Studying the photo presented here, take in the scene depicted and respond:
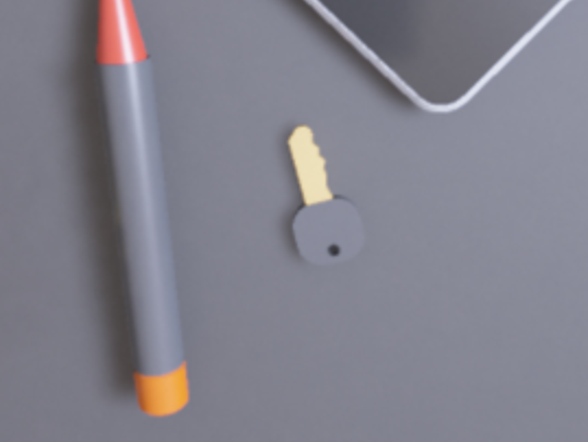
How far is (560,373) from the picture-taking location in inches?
10.56

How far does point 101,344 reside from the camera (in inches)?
10.28

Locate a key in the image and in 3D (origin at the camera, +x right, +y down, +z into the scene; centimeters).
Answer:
[322,208], at (0.8, -0.4, 24.2)

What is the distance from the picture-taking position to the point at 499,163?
0.792ft

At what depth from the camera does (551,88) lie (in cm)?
23.3

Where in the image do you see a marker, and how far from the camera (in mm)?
[138, 195], 227 mm

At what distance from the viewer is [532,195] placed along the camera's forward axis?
0.24 metres
